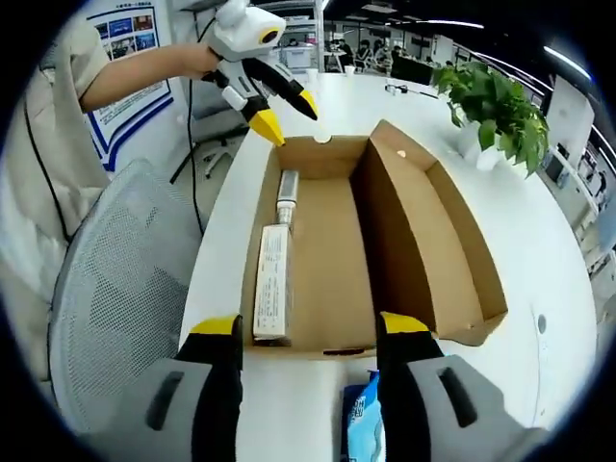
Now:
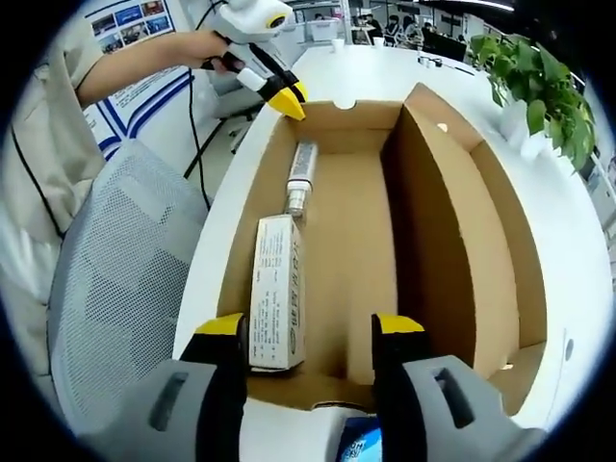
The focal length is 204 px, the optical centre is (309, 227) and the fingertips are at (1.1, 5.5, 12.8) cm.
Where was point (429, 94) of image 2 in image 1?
[391, 129]
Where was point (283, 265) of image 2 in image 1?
[281, 260]
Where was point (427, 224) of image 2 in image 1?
[389, 230]
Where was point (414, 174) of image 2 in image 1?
[377, 194]
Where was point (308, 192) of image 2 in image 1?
[294, 210]
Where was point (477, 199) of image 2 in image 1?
[429, 209]
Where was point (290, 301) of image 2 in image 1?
[286, 287]
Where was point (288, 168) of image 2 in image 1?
[277, 190]
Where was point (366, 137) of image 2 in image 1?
[338, 165]
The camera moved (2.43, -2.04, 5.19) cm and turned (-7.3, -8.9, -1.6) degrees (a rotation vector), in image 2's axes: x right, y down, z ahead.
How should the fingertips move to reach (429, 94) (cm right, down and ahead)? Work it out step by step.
Match in image 1: (391, 129)
Lens distortion: too large to triangulate
Depth by eye ≈ 18.2 cm
Right of the camera ≈ 15.3 cm
Down from the camera ≈ -16.8 cm
Offset = (right, down, depth) - fingertips = (15.3, -16.8, 18.2) - (1.1, 5.5, 12.8) = (14.2, -22.3, 5.4) cm
Between the fingers? no
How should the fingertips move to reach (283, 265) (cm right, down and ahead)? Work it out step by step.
Match in image 1: (281, 260)
Lens distortion: small
Without the rotation = (281, 260) rotated by (7.3, 8.9, 1.6) degrees = (313, 233)
Shift in y = 233 - 265 = -32 px
Pixels from centre = 233 - 227 = 6 px
Depth = (focal length · move down - pixels from centre · move ahead) / shift = (204 · (-2.04) - 6 · 5.19) / (-32) = (-416.16 - 31.14) / (-32) = -447.3 / (-32) = 14.0 cm
Right of the camera = (x - centre x) · depth / focal length = (283 - 309) · 14.0 / 204 = -1.8 cm
Down from the camera = (y - centre y) · depth / focal length = (265 - 227) · 14.0 / 204 = 2.6 cm
Offset = (right, down, depth) - fingertips = (-1.8, 2.6, 14.0) - (1.1, 5.5, 12.8) = (-2.9, -2.9, 1.2) cm
Between the fingers? no
